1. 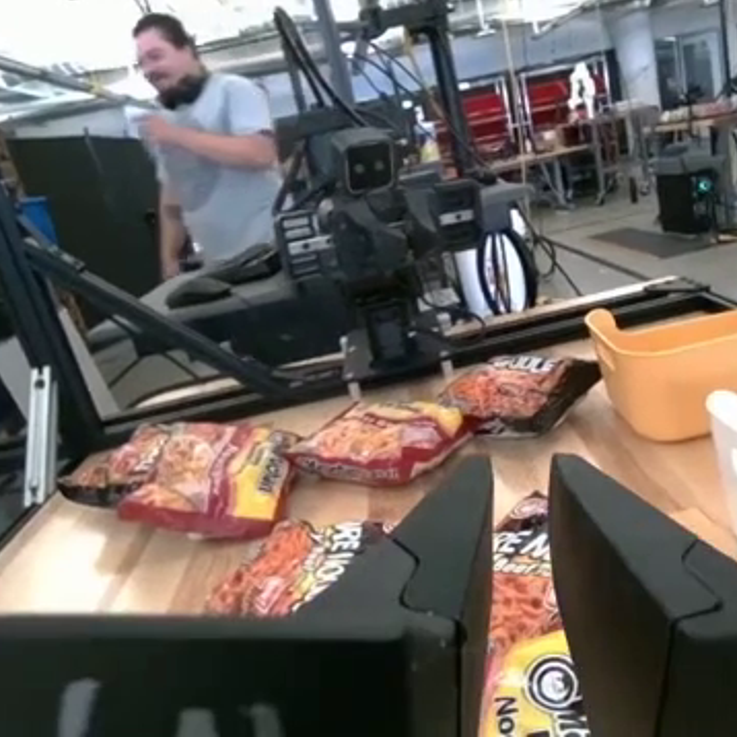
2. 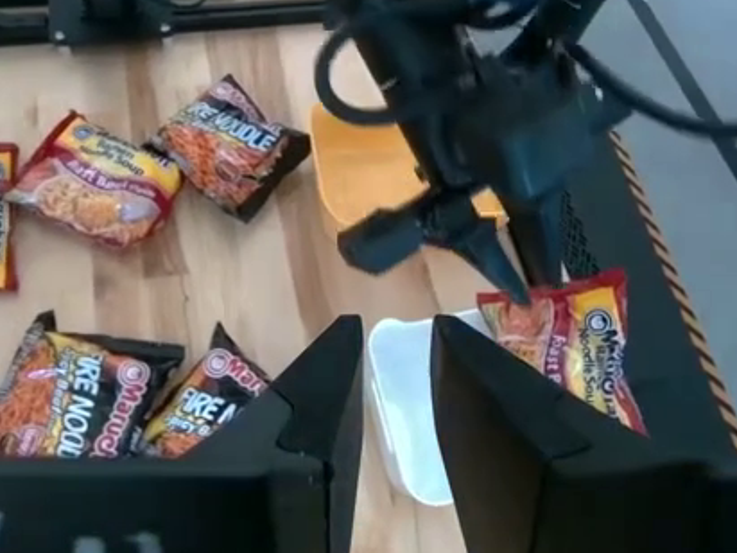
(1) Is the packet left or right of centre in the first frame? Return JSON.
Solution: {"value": "right"}
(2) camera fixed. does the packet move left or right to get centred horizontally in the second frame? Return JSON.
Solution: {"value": "right"}
